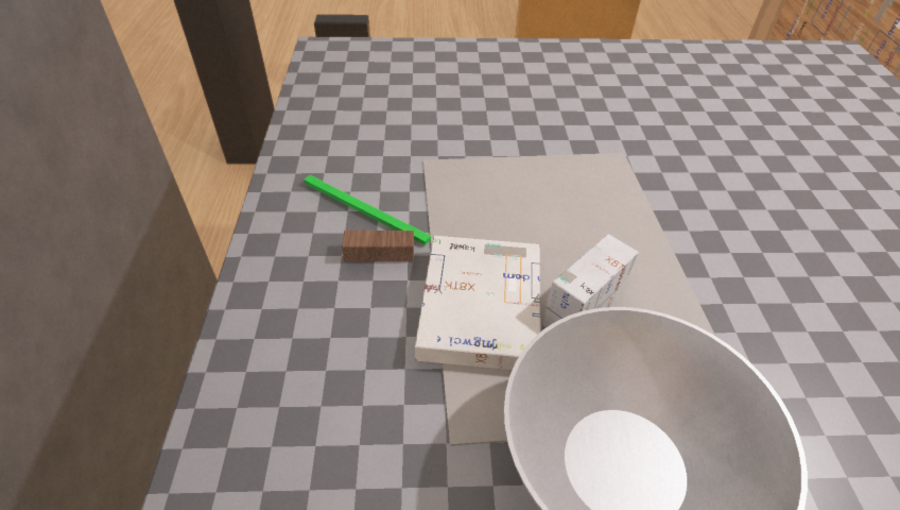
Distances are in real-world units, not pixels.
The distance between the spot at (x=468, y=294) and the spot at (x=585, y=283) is 0.10 m.
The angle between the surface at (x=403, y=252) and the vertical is 1°.
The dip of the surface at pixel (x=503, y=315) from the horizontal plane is 0°.
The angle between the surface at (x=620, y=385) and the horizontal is 45°.
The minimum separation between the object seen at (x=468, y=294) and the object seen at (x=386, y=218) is 0.01 m.
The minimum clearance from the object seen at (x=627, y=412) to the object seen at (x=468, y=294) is 0.02 m.
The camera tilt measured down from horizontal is 46°.
